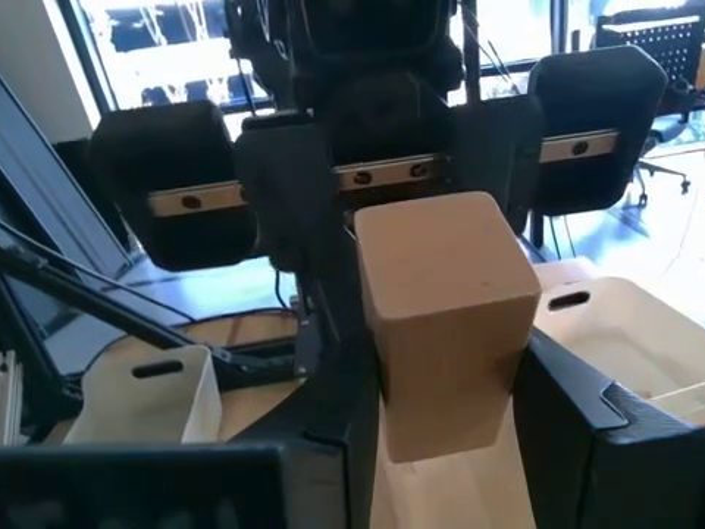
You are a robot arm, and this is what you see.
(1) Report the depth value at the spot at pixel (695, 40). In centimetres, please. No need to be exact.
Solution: Around 190cm.
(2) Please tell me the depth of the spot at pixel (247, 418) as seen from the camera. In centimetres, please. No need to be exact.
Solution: Around 56cm.
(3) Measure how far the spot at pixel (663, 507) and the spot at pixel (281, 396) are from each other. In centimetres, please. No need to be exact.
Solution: Around 56cm.
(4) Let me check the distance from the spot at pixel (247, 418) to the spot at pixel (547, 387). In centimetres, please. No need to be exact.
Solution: Around 53cm.
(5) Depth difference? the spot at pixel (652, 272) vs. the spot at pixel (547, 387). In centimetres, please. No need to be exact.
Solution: Around 220cm.
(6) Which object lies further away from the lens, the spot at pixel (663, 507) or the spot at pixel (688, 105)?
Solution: The spot at pixel (688, 105).
